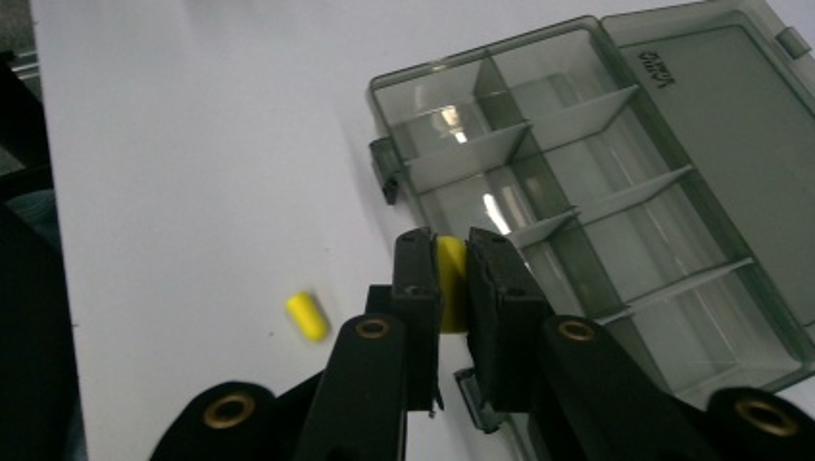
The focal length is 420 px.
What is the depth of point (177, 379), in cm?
20.2
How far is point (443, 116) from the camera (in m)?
0.25
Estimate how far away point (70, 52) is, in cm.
26.1
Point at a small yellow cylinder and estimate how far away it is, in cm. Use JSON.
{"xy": [300, 306], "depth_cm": 20.2}
